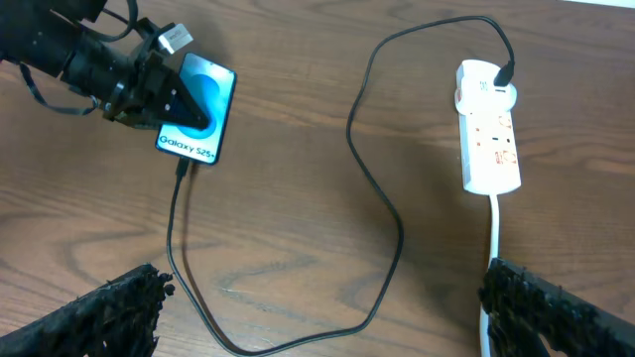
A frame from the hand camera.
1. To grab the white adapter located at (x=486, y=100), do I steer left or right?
right
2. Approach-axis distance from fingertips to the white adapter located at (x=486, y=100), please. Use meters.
approximately 0.335 meters
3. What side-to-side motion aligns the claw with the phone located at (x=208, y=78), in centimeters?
left: 14.8 centimeters
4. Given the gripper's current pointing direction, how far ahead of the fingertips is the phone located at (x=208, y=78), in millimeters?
approximately 385 millimeters
